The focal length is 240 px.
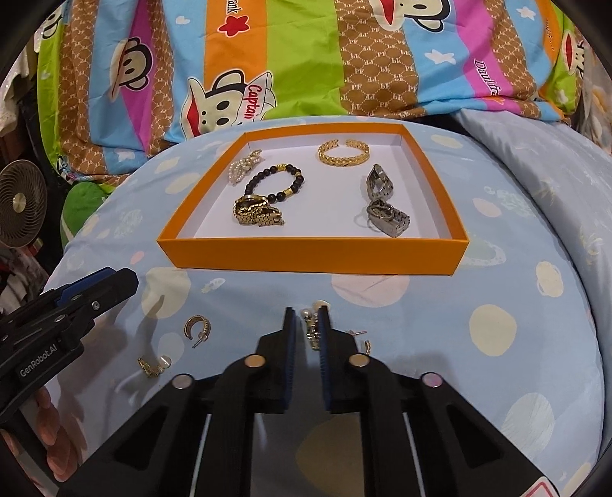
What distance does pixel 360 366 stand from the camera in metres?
0.073

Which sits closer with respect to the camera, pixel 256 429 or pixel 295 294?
pixel 256 429

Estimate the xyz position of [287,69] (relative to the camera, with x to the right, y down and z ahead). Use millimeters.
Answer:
(-39, -358, 347)

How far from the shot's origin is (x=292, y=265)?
14.6cm

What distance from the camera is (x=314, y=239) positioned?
12.8 cm

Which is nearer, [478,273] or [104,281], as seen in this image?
[104,281]

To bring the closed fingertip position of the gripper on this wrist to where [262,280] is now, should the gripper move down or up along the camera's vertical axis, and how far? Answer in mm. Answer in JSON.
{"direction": "up", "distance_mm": 21}

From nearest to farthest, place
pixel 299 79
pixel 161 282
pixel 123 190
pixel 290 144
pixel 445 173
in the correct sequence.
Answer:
pixel 161 282 → pixel 445 173 → pixel 290 144 → pixel 123 190 → pixel 299 79

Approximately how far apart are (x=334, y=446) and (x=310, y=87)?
495 mm

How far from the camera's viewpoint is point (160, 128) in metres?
0.417

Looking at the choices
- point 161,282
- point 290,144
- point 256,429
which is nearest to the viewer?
point 256,429

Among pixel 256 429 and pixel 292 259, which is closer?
pixel 256 429

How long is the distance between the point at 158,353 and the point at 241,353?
0.063 m

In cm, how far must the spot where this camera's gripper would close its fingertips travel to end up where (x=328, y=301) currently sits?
1.7

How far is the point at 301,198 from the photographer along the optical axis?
0.685 feet

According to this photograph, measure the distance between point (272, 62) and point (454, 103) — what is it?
13.79 inches

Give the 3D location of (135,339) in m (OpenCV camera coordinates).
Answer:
(-0.126, 0.060, 0.133)

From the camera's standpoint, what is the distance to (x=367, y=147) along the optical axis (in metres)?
0.247

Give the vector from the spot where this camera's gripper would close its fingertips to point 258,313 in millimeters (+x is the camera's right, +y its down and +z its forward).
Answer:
(-30, -3, 8)

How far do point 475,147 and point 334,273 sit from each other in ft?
1.050

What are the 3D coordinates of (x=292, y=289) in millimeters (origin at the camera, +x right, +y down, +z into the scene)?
(-10, 20, 145)

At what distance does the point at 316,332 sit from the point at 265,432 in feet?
0.199

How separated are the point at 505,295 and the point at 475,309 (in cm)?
3.1

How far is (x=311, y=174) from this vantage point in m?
0.234

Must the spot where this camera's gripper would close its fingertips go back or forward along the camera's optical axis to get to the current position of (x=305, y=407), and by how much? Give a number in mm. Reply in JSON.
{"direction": "back", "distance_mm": 30}

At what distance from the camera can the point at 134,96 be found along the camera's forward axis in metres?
0.406

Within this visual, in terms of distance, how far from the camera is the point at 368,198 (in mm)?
198
